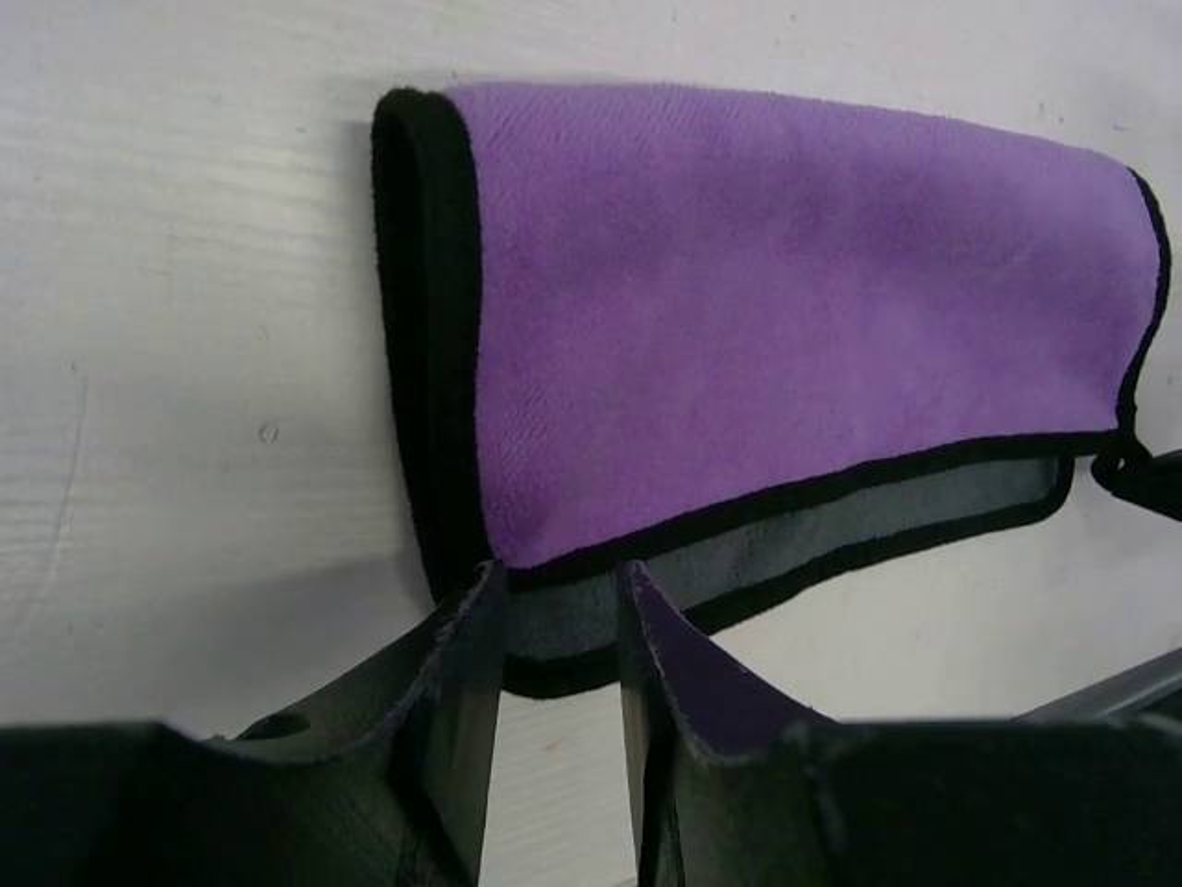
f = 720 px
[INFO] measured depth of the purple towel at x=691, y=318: 19 cm
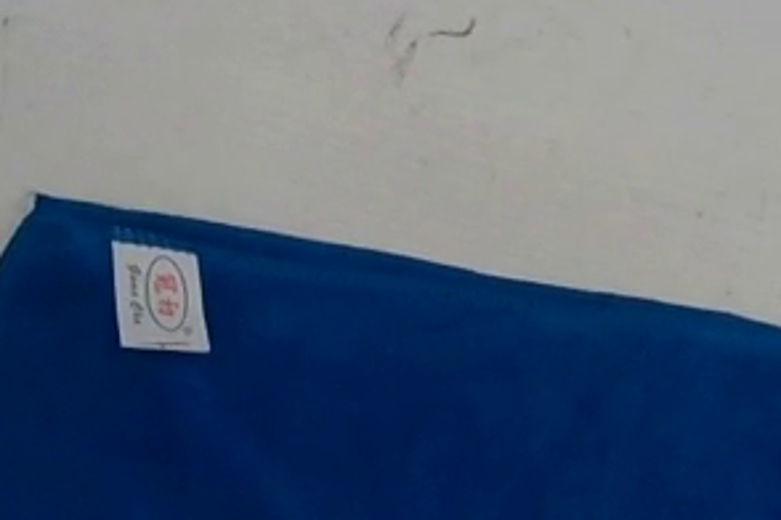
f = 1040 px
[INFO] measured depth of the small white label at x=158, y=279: 31 cm
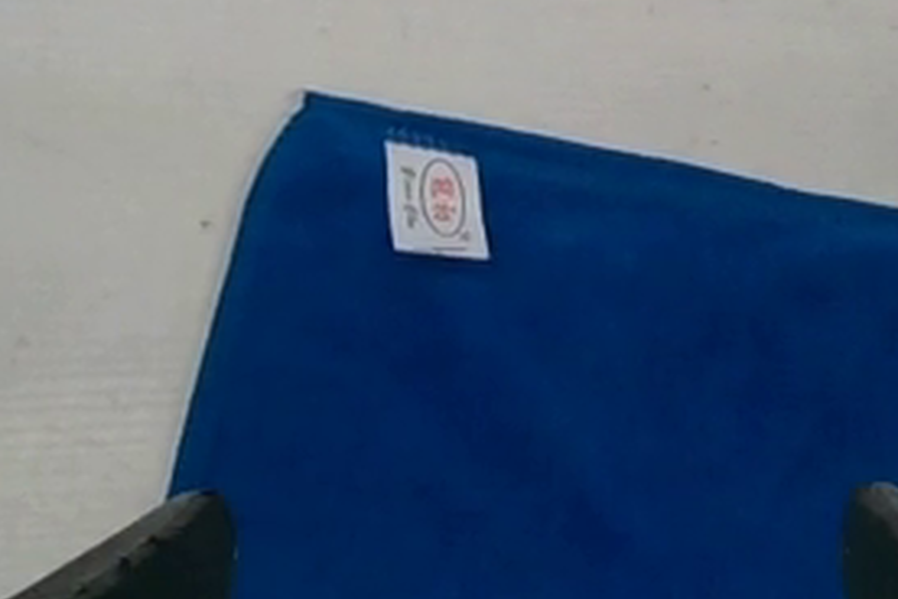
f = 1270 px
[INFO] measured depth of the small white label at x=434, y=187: 35 cm
